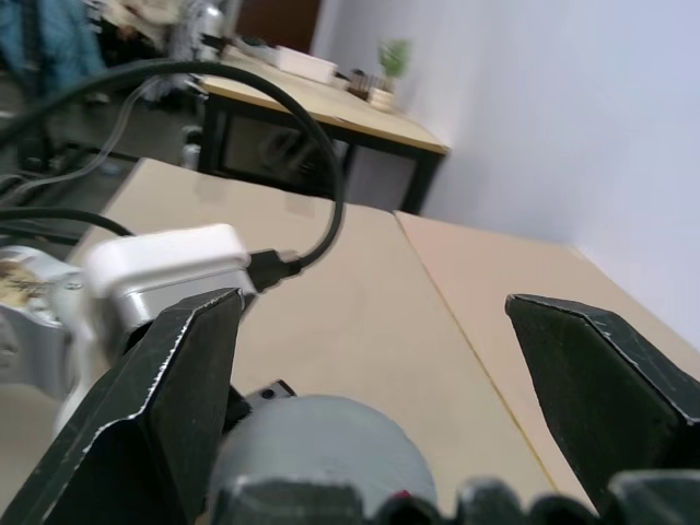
The camera is separated from pixel (98, 391) by 61 mm.
Between pixel (307, 120) and pixel (188, 364), the one that lies farther from the camera is pixel (307, 120).
The distance separating pixel (114, 271) and pixel (98, 391) is roughly 58 mm.
